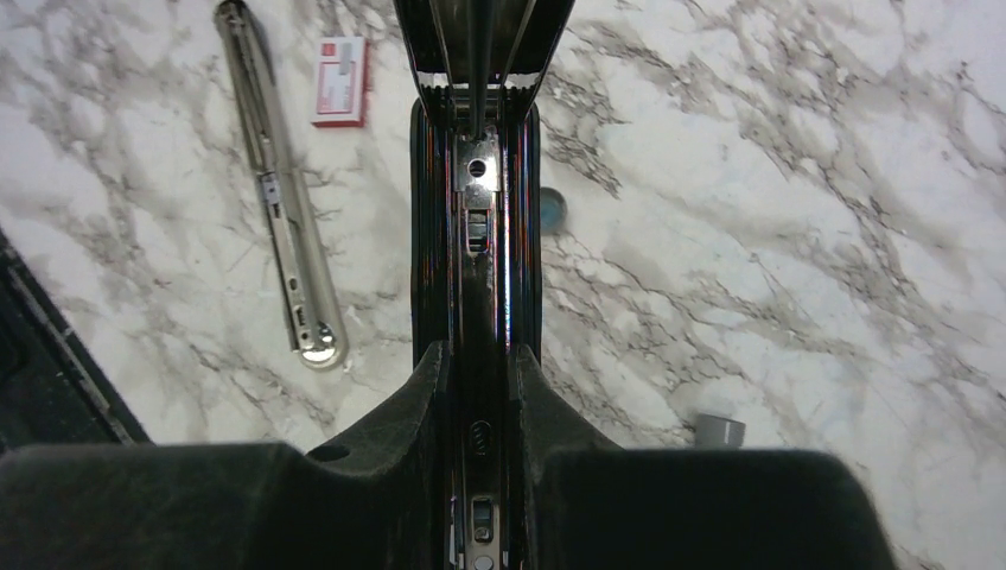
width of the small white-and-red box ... 3.9 centimeters
